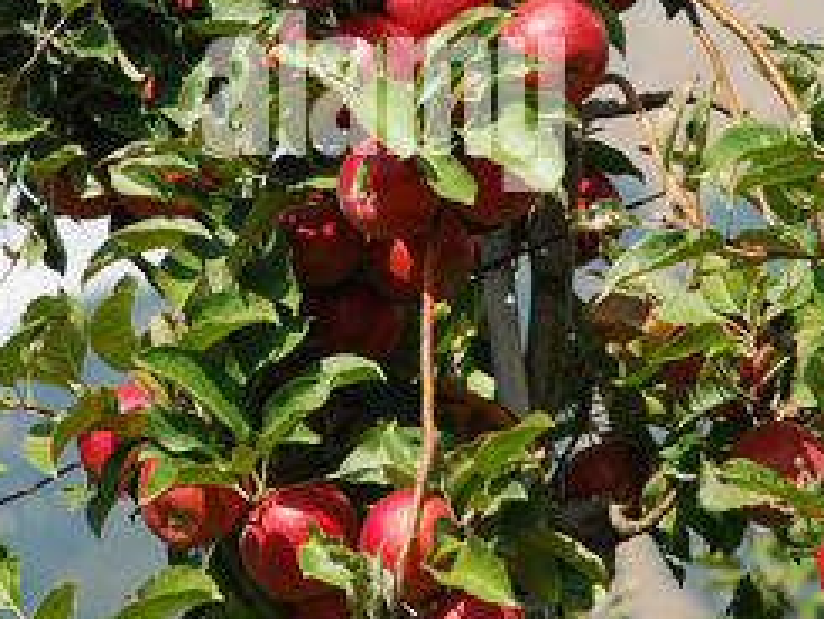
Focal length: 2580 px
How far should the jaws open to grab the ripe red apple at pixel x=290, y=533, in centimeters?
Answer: 7.4
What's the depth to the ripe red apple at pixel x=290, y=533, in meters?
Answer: 1.505
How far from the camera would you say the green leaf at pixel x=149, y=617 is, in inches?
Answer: 58.8
